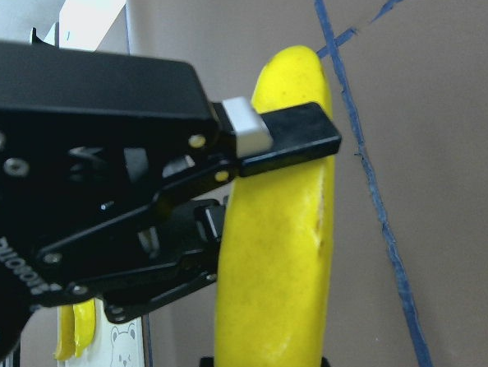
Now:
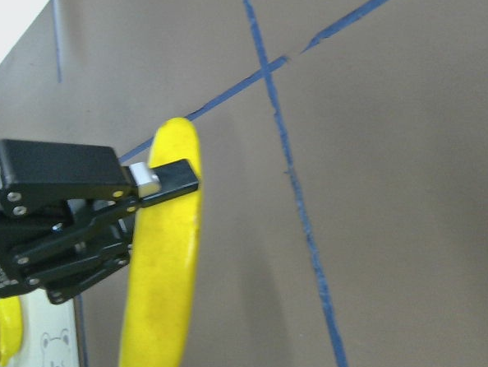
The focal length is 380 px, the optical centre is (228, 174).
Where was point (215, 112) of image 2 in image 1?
hidden
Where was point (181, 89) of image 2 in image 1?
[243, 76]
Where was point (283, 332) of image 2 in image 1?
[355, 335]
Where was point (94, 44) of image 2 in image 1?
[160, 44]
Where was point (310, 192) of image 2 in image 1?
[386, 175]
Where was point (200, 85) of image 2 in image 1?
hidden
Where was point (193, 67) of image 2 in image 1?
[255, 53]
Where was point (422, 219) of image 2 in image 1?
out of view
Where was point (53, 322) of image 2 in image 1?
hidden
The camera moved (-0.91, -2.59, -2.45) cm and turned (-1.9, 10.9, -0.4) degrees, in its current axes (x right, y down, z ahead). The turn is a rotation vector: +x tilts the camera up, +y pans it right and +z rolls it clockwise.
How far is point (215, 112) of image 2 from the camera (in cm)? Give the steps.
Match in image 1: hidden, so can't triangulate
Depth by eye: about 42.4 cm
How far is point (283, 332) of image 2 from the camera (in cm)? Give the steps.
Match in image 1: (355, 335)
Lens distortion: small
Corrected for the turn = (355, 335) rotated by (1.9, -10.9, 0.4) degrees = (276, 314)
Shift in y = 314 - 332 = -18 px
Pixels from centre = 314 - 174 = 140 px
Depth = (focal length * move down - pixels from centre * move ahead) / shift = (380 * (-2.59) - 140 * (-2.45)) / (-18) = (-984.2 - (-343)) / (-18) = -641.2 / (-18) = 35.6 cm
